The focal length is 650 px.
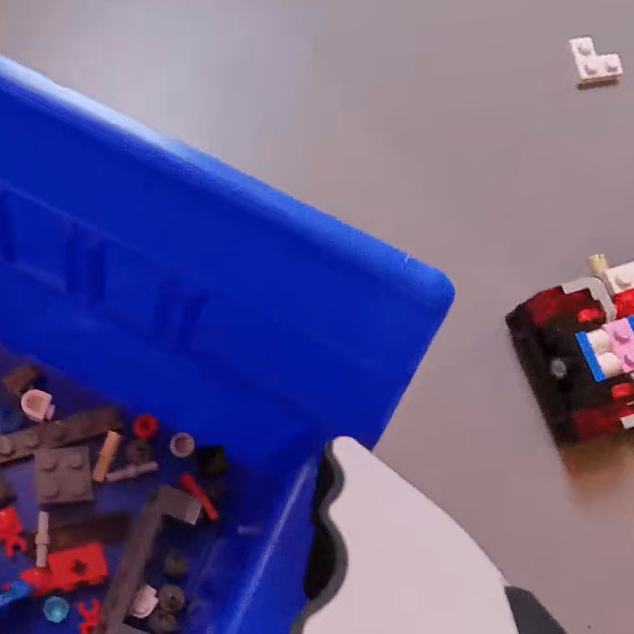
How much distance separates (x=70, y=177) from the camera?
0.12 m

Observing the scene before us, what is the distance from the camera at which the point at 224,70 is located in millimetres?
258

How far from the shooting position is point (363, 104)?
269 mm

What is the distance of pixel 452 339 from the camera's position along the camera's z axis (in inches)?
9.59
